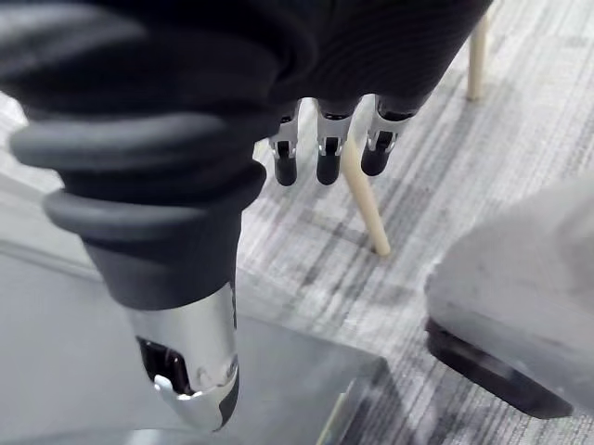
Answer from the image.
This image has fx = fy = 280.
Operator: Of the spot at (543, 142) and the spot at (476, 332), which one is farther from the camera?
Robot: That would be the spot at (543, 142).
Operator: Find which of the striped grey carpet at pixel (482, 184) and the spot at (107, 85) lies farther from the camera.
Robot: It's the striped grey carpet at pixel (482, 184).
Operator: Q: distance between the spot at (290, 249) and the striped grey carpet at pixel (482, 184)?
Robot: The distance is about 14.0 in.
Operator: What's the distance to the spot at (342, 235) from the camera position?
Robot: Somewhere near 21.1 in.
Operator: Please compute the straight-line distance between the spot at (407, 292) and the spot at (342, 235).
Robot: The distance is about 6.1 in.
